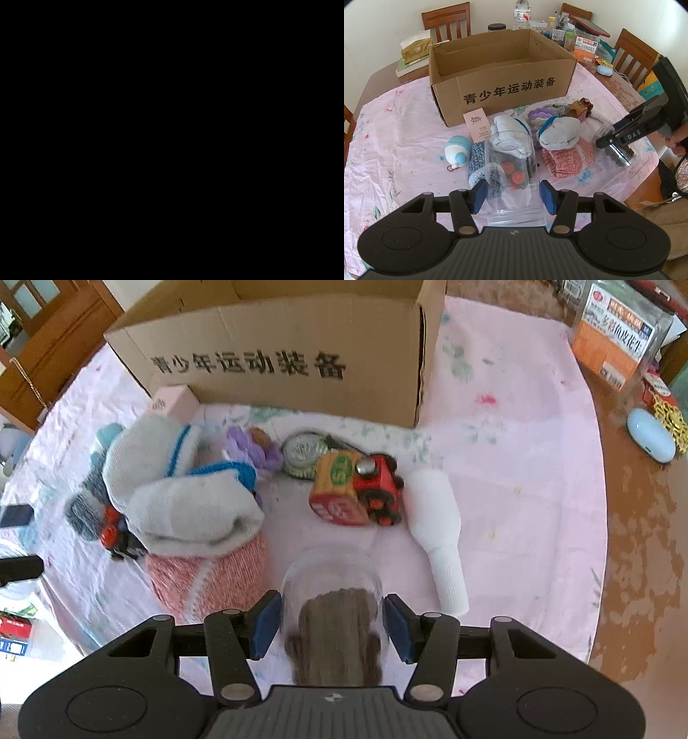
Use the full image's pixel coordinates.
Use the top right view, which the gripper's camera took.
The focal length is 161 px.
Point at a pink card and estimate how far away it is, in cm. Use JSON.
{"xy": [477, 124], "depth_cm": 27.1}
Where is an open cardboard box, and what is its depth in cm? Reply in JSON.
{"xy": [499, 71], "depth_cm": 24.5}
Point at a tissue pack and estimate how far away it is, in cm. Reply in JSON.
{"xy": [415, 48], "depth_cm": 41.4}
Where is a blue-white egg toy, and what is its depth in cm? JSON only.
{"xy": [457, 154], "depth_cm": 22.8}
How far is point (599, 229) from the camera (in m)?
0.055
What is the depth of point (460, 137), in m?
0.242
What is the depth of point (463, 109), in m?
0.282
